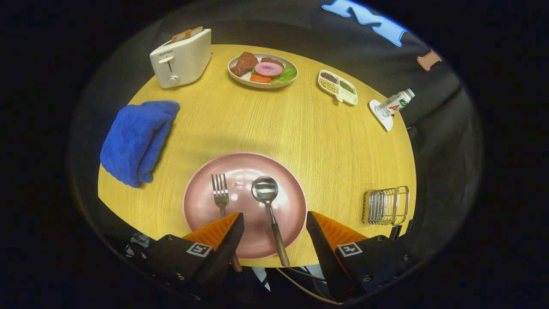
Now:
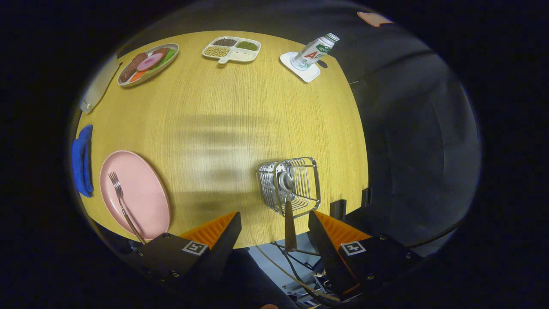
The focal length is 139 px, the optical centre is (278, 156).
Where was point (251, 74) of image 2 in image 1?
[357, 117]
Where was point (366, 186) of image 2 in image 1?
[412, 218]
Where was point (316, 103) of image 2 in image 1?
[393, 149]
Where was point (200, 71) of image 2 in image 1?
[321, 102]
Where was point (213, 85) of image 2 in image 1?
[335, 120]
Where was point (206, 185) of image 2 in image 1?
[329, 206]
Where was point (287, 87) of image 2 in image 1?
[378, 133]
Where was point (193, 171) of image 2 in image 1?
[322, 192]
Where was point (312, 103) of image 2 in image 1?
[391, 149]
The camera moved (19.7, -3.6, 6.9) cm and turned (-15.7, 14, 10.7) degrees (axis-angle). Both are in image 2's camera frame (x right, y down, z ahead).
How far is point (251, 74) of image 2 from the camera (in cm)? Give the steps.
Match in image 1: (357, 117)
Lens distortion: too large to triangulate
Depth ≈ 30.0 cm
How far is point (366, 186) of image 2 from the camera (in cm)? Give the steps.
Match in image 1: (412, 218)
Lens distortion: too large to triangulate
Depth ≈ 45.5 cm
